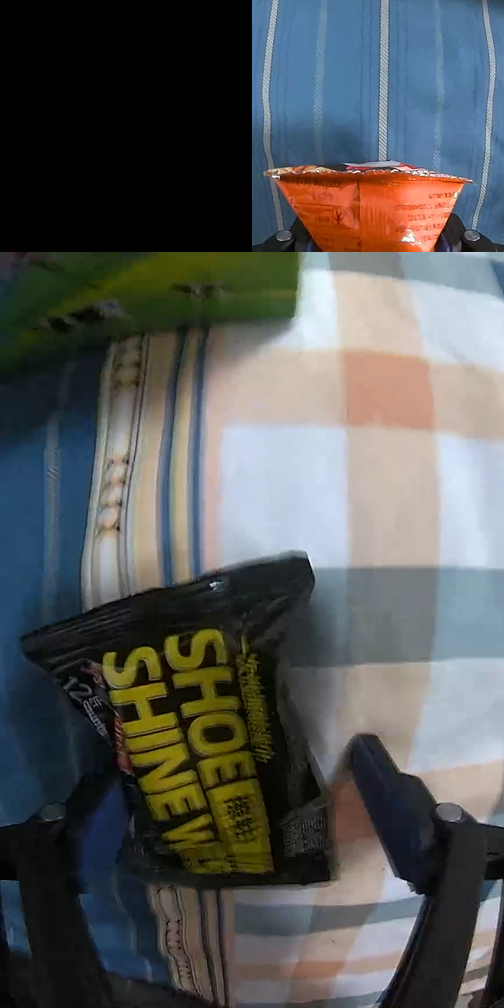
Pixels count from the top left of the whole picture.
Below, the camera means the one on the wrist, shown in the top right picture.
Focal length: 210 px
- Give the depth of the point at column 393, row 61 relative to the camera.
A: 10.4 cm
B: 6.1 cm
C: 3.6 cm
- A
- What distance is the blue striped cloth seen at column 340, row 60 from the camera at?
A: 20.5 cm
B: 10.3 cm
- B
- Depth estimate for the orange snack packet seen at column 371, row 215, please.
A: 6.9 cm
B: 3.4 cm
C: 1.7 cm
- A
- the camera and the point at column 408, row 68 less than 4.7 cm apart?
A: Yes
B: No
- B
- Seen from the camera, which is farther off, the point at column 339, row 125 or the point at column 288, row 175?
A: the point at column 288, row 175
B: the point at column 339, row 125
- B
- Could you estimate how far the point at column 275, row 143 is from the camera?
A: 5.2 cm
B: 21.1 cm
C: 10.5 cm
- C
